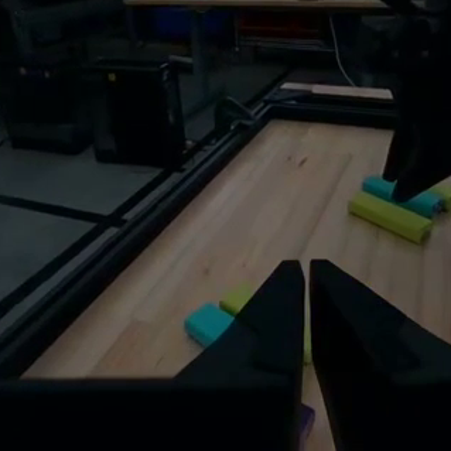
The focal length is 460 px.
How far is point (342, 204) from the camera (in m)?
0.449
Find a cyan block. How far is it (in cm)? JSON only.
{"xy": [209, 321], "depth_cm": 29.7}
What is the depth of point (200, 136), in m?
2.758
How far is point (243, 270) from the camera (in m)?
0.365
